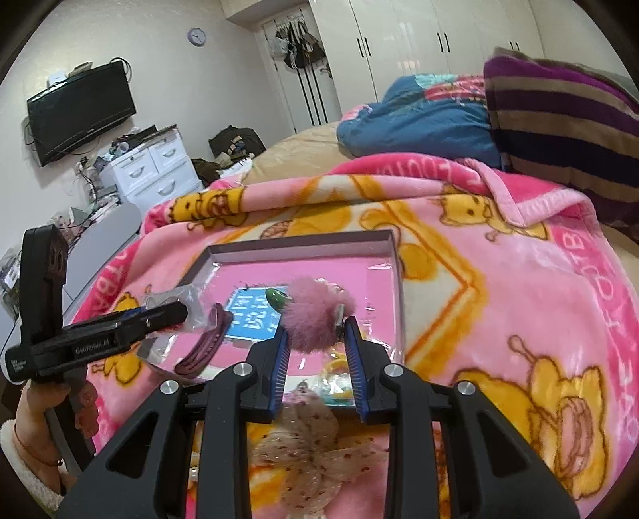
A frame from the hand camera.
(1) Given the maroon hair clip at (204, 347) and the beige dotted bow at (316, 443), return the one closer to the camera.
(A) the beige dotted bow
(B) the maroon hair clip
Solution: A
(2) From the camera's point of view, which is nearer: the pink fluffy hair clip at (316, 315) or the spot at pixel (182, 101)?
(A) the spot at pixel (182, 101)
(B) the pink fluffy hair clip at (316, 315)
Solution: B
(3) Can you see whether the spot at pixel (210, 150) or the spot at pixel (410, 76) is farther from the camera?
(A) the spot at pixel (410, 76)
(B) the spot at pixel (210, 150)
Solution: B
